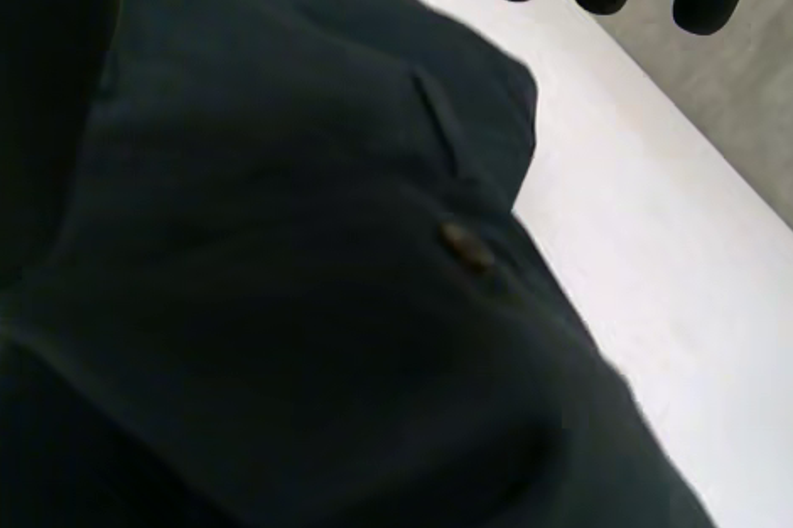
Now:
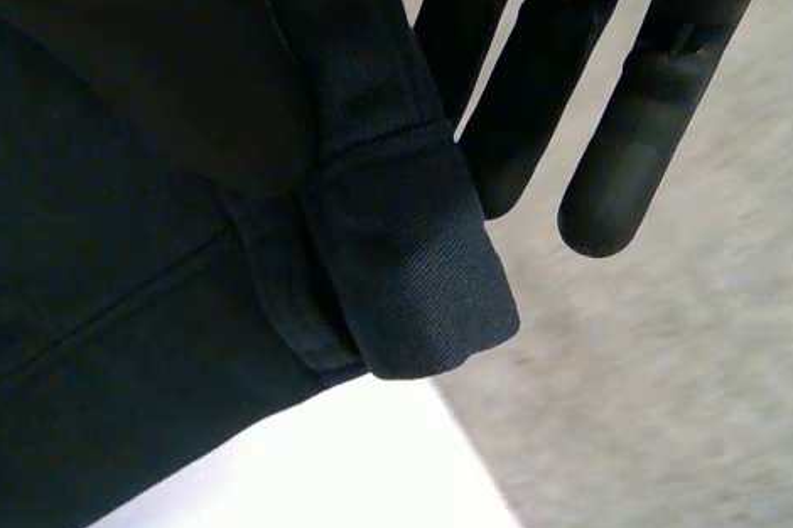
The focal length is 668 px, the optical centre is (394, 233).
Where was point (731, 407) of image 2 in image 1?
out of view
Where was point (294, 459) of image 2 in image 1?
out of view
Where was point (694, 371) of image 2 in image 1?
out of view
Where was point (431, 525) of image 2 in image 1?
out of view
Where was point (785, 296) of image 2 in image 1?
out of view
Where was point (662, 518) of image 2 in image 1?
out of view
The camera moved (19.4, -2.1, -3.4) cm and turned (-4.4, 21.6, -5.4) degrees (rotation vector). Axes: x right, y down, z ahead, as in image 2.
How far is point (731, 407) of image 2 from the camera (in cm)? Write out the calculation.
Match in image 1: out of view, so can't triangulate
Estimated depth ≈ 63.2 cm
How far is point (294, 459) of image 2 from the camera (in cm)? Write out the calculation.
Match in image 1: out of view, so can't triangulate
Estimated depth ≈ 49.8 cm
